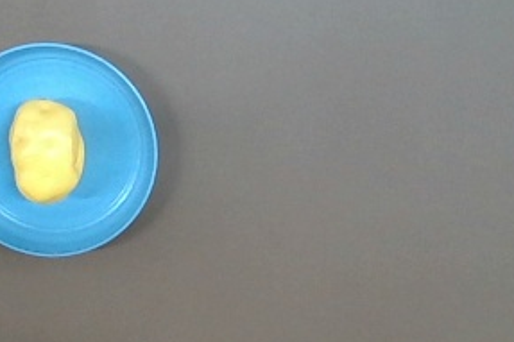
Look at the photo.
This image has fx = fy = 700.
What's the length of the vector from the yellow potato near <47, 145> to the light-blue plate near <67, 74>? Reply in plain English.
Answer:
Straight-line distance, the yellow potato near <47, 145> to the light-blue plate near <67, 74>: 2.9 inches.
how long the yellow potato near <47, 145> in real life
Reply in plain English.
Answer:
The object referred to as the yellow potato near <47, 145> is roughly 3.5 inches long.
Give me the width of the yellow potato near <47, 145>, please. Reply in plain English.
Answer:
The estimated width of the yellow potato near <47, 145> is 2.4 inches.
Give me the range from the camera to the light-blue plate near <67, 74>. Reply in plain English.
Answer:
Measured from the camera, the light-blue plate near <67, 74> is 24.7 inches away.
